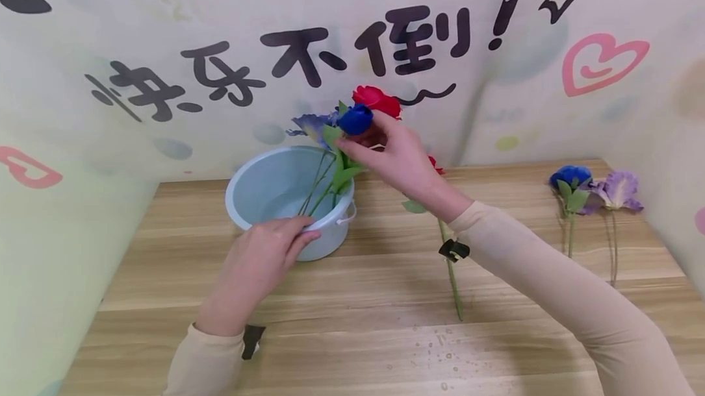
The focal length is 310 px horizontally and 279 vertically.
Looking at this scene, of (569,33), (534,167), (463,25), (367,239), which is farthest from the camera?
(534,167)

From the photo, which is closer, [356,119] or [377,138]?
[356,119]

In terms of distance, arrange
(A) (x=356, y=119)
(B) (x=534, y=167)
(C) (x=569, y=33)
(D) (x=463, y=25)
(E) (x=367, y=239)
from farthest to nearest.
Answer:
1. (B) (x=534, y=167)
2. (E) (x=367, y=239)
3. (C) (x=569, y=33)
4. (D) (x=463, y=25)
5. (A) (x=356, y=119)

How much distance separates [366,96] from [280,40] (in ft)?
0.472

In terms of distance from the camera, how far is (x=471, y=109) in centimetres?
54.6

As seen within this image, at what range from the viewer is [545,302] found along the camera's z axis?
0.313 metres

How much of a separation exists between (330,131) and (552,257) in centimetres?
34.6

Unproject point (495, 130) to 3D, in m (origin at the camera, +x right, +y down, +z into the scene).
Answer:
(0.287, -0.149, 0.602)

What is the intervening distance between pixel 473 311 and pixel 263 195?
41.6 cm

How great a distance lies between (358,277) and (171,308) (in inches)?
12.34

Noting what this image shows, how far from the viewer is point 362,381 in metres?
0.453

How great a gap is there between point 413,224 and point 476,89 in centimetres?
29.8

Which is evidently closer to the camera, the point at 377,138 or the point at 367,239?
the point at 377,138

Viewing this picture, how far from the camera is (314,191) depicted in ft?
1.747

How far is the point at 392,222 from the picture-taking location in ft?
2.058

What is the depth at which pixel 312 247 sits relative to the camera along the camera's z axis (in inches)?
22.37

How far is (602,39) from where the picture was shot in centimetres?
44.1

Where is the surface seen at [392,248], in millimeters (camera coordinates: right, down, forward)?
(77, 105, 587)

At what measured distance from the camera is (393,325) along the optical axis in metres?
0.495

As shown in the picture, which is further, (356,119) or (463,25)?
(463,25)

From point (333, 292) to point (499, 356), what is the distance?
28.1cm

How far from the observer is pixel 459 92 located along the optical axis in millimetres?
505

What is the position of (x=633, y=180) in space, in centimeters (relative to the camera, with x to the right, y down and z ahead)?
(53.6, -3.8, 55.2)
